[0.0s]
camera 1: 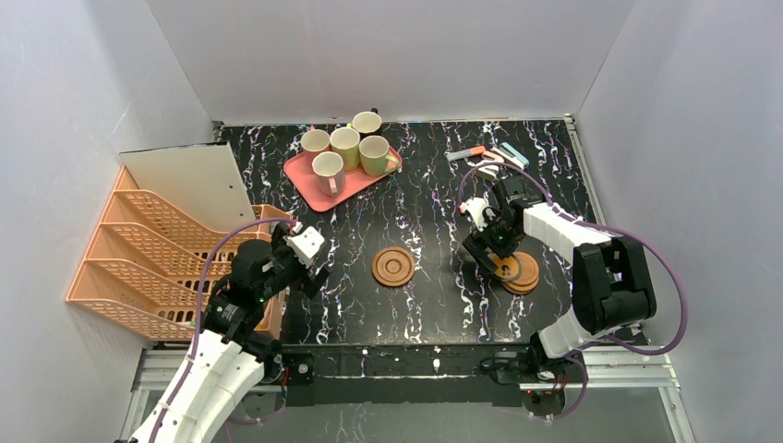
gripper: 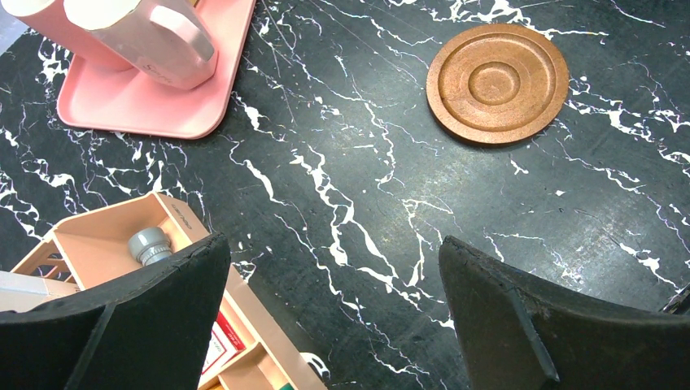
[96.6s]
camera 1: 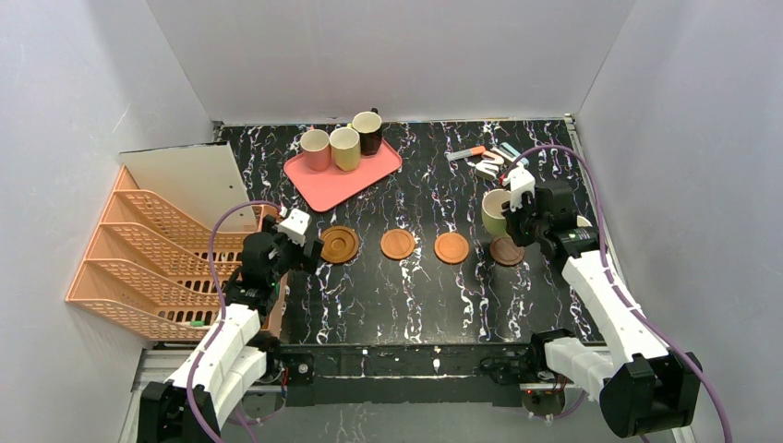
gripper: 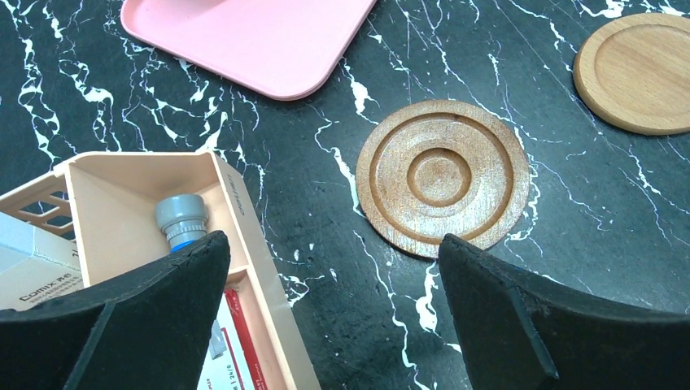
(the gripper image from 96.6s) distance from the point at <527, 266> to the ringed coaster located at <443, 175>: 75 mm
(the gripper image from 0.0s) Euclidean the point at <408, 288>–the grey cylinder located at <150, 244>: 226 mm
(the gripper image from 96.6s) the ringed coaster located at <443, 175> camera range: 233 mm
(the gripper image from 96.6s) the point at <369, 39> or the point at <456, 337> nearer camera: the point at <456, 337>
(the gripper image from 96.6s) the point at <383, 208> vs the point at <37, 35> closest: the point at <383, 208>
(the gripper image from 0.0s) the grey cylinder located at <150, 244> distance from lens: 310 mm
